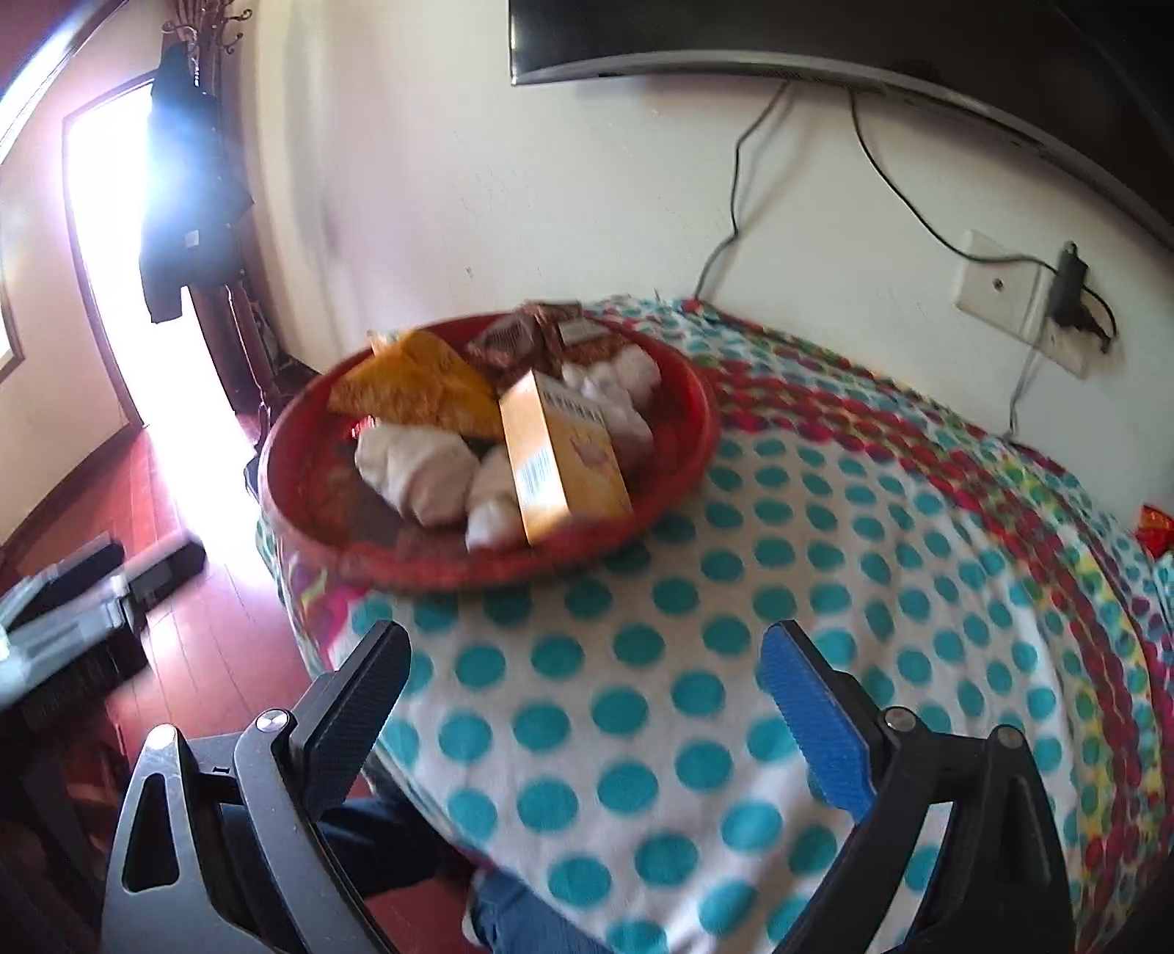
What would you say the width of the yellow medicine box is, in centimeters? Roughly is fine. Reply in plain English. Measured across, the yellow medicine box comes to 5 centimetres.
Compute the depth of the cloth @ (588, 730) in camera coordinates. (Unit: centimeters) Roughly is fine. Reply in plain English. The estimated depth of the cloth @ (588, 730) from the camera is 17 centimetres.
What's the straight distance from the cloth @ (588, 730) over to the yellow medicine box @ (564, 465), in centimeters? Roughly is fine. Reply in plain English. Measured point to point, the cloth @ (588, 730) and the yellow medicine box @ (564, 465) are 12 centimetres apart.
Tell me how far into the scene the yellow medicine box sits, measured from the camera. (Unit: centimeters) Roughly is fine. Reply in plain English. The camera sees the yellow medicine box at a depth of 21 centimetres.
